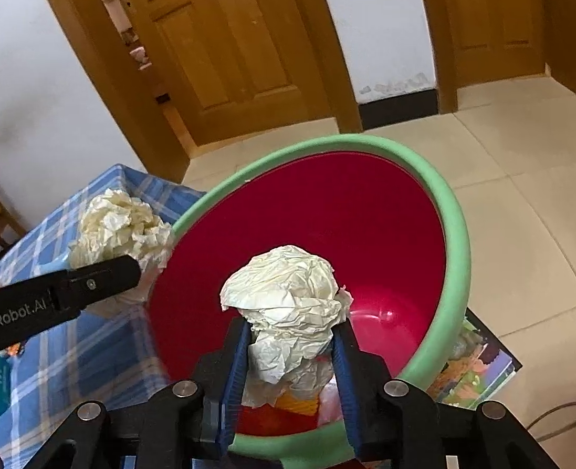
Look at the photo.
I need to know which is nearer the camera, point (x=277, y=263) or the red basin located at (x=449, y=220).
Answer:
Point (x=277, y=263).
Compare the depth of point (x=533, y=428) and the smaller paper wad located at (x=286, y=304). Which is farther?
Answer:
Point (x=533, y=428).
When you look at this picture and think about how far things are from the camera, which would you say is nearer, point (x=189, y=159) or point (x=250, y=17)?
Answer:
Point (x=250, y=17).
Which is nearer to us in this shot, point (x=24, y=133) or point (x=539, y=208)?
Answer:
Point (x=539, y=208).
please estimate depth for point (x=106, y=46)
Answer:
Roughly 105 centimetres.
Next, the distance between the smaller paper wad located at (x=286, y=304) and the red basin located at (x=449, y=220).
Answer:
Roughly 11 centimetres.
